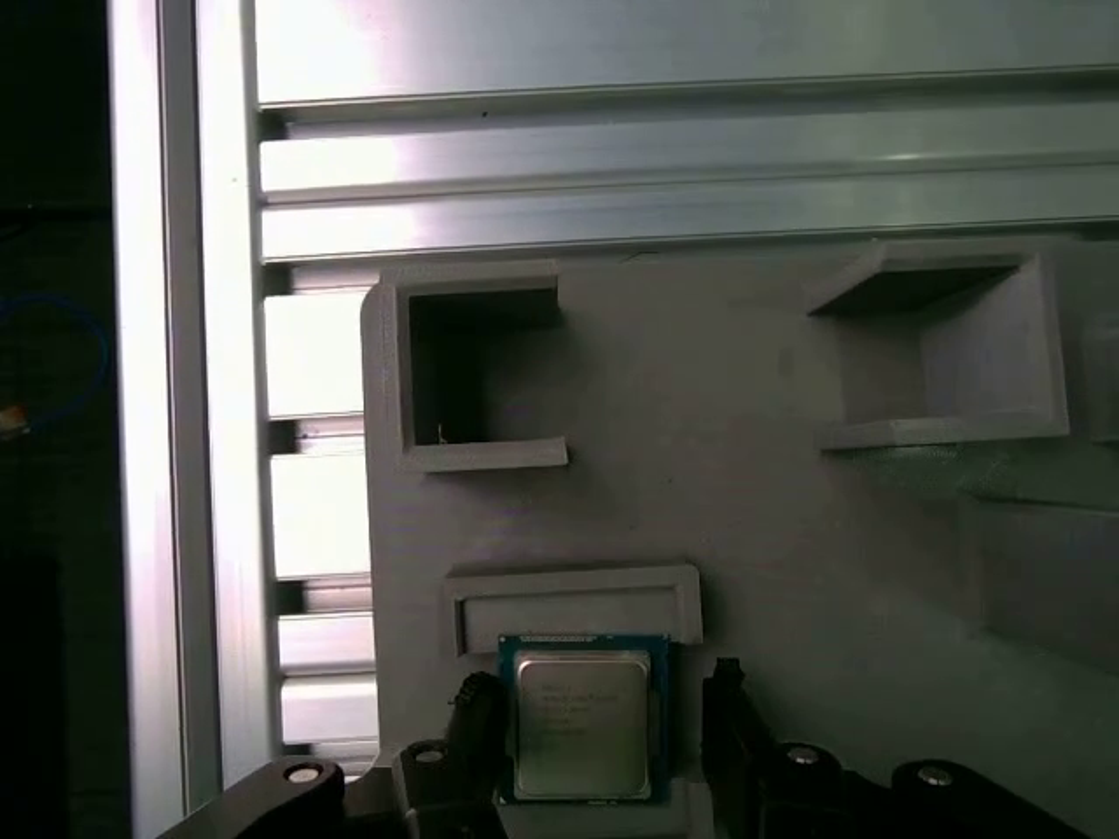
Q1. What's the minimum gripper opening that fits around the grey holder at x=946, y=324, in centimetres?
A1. Around 4.7 cm, I'd say.

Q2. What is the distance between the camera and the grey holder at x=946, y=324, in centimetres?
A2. 15.5 cm or so.

